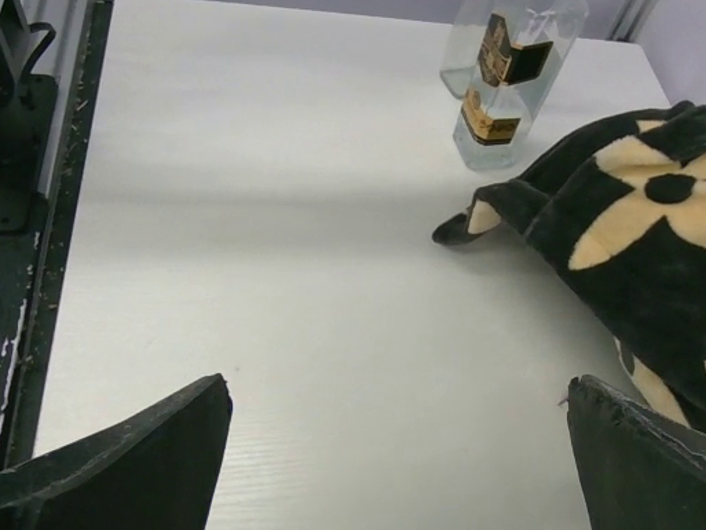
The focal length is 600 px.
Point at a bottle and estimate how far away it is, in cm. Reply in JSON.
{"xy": [537, 18], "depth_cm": 50.1}
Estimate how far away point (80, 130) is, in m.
0.584
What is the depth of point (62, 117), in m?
0.587
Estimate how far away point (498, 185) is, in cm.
50.7
